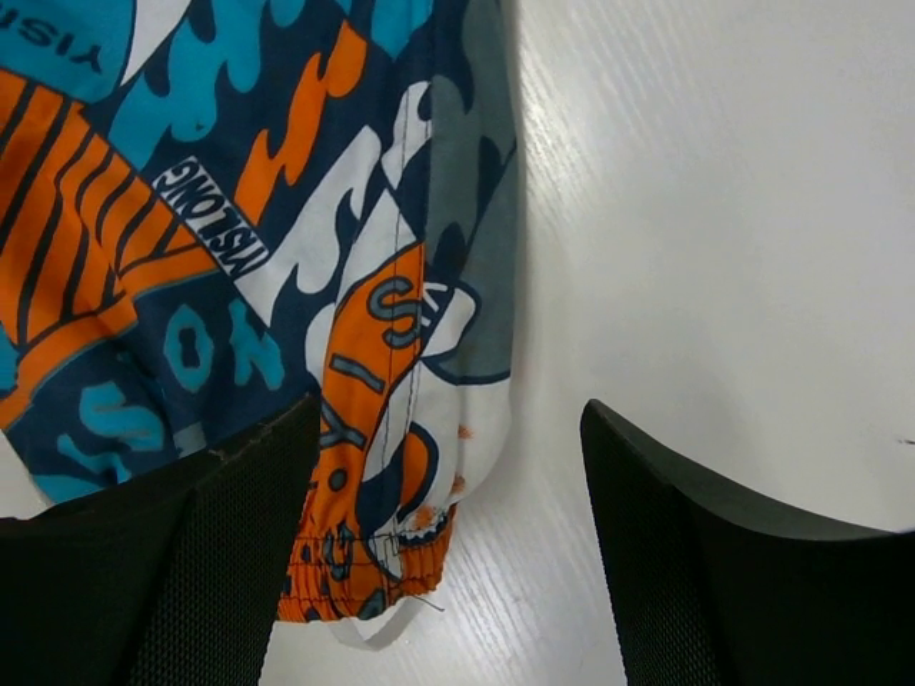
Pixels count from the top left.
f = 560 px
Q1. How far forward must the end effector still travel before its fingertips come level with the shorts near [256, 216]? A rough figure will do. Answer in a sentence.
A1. The forward offset of the shorts near [256, 216] from the gripper's fingertips along the approach axis is 9 centimetres.

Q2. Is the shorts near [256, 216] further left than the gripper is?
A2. yep

